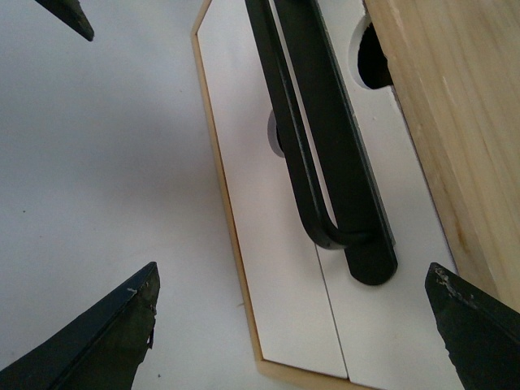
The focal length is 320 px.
Getting the TCP in line with the handle seen at column 325, row 138 takes 1 inch right and 1 inch up.
Measured from the camera, the handle seen at column 325, row 138 is 6 inches away.
